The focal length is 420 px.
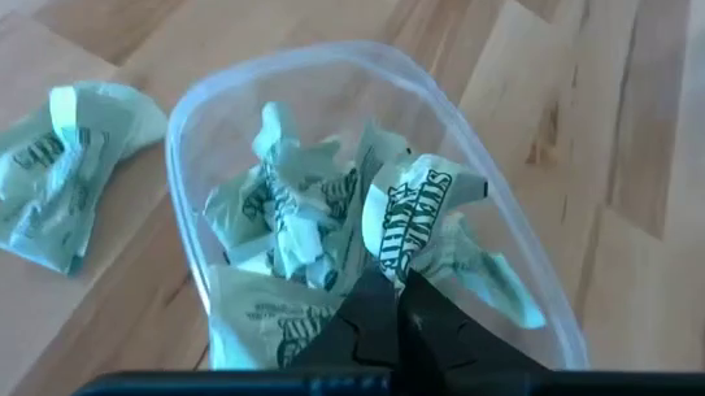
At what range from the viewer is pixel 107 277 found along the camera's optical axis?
0.140m

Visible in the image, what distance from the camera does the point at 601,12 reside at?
0.929 feet

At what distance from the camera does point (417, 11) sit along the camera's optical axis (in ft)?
0.759

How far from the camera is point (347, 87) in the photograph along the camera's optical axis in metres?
0.199

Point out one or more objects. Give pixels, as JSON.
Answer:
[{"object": "clear glossy plastic bin", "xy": [197, 107]}]

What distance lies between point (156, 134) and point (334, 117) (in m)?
0.074

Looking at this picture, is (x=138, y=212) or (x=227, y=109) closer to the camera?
(x=138, y=212)

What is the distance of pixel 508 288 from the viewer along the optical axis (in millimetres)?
135

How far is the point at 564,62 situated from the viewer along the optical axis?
0.825 feet

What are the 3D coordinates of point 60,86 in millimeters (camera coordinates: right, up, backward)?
(-110, 42, -160)

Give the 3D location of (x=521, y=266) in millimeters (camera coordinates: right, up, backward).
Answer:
(77, -31, -189)

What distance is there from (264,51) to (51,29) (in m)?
0.082

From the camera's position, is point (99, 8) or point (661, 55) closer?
point (99, 8)

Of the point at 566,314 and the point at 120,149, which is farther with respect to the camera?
the point at 566,314

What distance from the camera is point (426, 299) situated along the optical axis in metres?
0.085

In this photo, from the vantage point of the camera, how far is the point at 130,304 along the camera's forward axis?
13.9 cm

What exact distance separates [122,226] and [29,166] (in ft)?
0.109

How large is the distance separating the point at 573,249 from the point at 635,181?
0.069 metres
